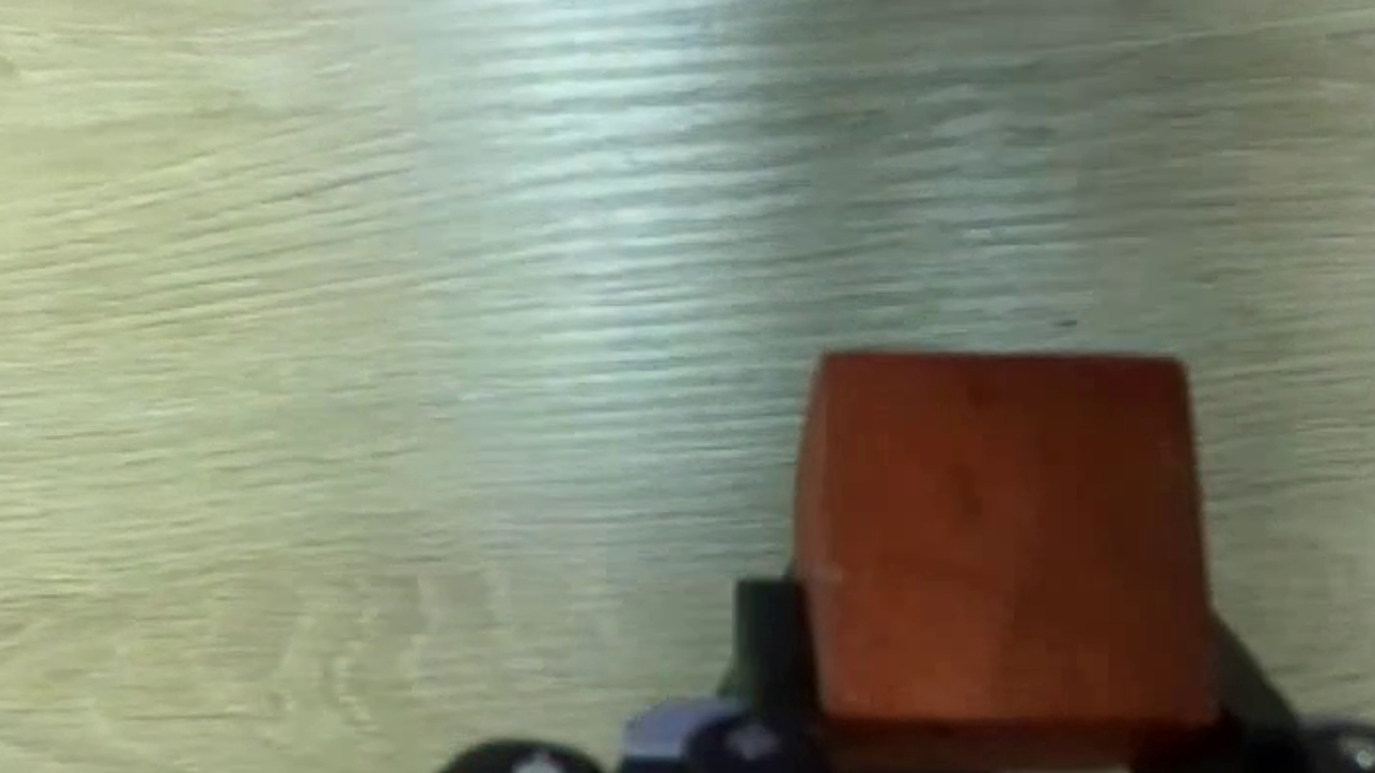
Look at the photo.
Q: What is the distance between the camera and the orange block at (995, 516) in cm? Format: JSON
A: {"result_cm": 14.7}
Q: How wide should I open the fingers to get around the orange block at (995, 516) in cm? Format: JSON
A: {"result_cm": 4.1}
